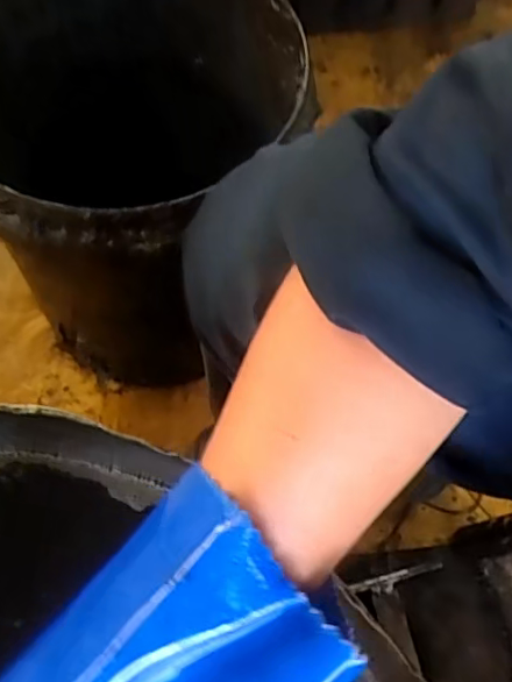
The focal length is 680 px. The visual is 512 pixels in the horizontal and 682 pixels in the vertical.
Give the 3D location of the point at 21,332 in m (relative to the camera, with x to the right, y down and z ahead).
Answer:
(-0.279, -0.010, 0.797)

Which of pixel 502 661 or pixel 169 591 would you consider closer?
pixel 169 591

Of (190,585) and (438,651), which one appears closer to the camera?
(190,585)

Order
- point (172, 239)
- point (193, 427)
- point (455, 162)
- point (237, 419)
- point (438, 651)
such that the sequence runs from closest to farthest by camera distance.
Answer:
point (455, 162) < point (237, 419) < point (172, 239) < point (438, 651) < point (193, 427)

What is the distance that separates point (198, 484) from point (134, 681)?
0.215 ft

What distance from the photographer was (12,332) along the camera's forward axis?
2.625ft

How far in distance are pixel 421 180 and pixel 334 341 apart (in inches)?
2.28

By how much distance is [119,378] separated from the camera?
0.763 m

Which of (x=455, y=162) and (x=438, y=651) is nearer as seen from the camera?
(x=455, y=162)

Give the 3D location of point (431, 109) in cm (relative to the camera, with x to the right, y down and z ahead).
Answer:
(5.8, -7.6, 22.4)

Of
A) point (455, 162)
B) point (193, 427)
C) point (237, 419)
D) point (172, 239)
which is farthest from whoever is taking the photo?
point (193, 427)

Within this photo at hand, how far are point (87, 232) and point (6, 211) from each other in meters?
0.065

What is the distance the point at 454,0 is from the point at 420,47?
110 mm

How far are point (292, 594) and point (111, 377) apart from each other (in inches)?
22.48

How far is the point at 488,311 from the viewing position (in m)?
0.210

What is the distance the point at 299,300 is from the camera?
23.5 cm

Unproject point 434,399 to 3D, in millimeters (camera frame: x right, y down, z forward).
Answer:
(61, 20, 232)

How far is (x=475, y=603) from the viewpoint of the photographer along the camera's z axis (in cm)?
68.9

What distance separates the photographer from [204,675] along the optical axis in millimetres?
221

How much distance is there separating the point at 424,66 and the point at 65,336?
66.0 cm

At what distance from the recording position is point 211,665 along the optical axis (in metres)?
0.222

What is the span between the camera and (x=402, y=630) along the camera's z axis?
0.670 meters

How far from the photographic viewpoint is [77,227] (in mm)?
461
